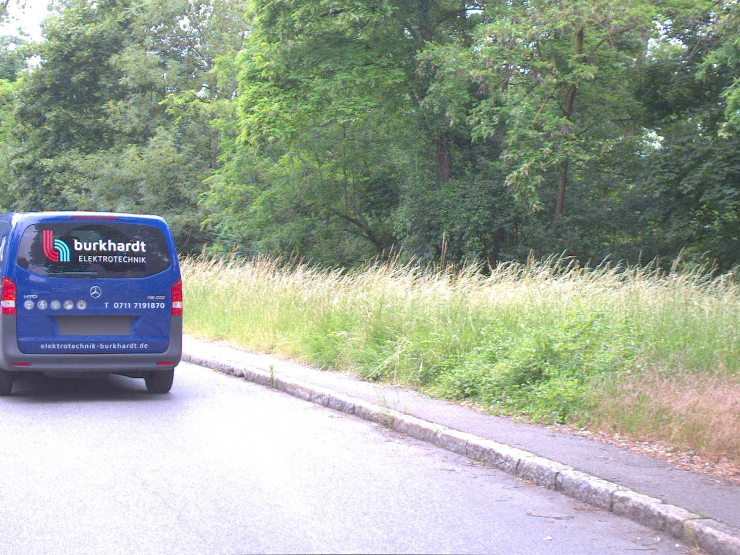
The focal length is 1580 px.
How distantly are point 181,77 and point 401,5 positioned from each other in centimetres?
1277

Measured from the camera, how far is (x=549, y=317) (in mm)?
14511

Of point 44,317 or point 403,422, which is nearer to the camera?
point 403,422

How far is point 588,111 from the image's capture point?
30.9 meters

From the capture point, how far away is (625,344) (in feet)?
46.5

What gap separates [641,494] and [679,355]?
4364mm

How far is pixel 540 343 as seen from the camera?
1520cm

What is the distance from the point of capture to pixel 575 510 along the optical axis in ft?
31.4

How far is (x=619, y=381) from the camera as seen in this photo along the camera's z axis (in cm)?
1315

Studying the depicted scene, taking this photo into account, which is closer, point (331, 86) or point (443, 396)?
point (443, 396)

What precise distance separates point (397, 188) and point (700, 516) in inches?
1034

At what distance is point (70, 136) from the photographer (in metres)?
47.4

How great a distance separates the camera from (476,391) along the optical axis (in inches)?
605

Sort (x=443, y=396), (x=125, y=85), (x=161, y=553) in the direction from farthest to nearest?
(x=125, y=85), (x=443, y=396), (x=161, y=553)

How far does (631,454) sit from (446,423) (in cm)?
203

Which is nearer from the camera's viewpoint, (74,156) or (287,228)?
(287,228)

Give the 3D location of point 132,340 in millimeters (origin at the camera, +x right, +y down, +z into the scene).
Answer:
(-2268, 597, 15139)

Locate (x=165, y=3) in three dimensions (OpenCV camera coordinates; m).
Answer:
(-5.75, -7.64, 44.44)

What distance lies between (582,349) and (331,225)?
2864 cm

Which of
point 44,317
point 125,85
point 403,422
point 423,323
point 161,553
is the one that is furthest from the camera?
point 125,85

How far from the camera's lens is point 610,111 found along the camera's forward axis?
3237 cm

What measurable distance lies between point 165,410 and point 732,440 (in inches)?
246

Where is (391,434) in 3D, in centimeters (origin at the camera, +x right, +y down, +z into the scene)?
(18, 132, 1340)
